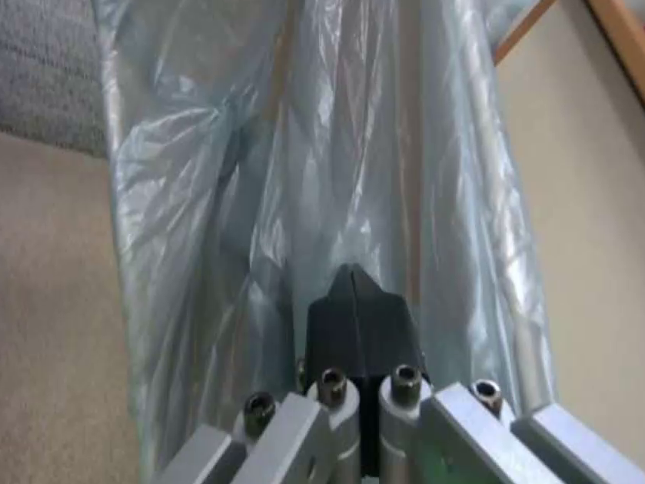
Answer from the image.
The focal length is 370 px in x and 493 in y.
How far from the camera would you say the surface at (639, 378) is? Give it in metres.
0.280
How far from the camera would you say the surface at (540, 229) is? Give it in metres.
0.361
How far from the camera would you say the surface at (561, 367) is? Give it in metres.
0.330
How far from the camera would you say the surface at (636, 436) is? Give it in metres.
0.278
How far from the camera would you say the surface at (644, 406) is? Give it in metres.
0.276
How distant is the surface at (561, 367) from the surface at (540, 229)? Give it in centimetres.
9.8
